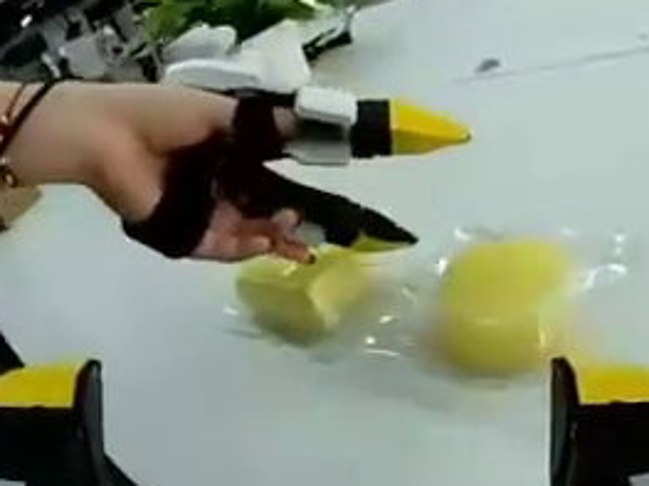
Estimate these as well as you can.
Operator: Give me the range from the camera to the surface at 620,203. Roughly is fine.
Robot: About 32 centimeters from the camera.
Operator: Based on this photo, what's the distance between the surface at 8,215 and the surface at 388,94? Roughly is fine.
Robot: My estimate is 108 centimeters.
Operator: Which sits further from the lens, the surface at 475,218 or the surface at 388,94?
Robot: That's the surface at 388,94.
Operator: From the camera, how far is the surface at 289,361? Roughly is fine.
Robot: It's roughly 37 centimeters from the lens.
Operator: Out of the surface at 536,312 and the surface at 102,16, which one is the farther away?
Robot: The surface at 102,16 is further away.
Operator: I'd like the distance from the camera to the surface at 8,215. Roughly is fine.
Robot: Close to 122 centimeters.
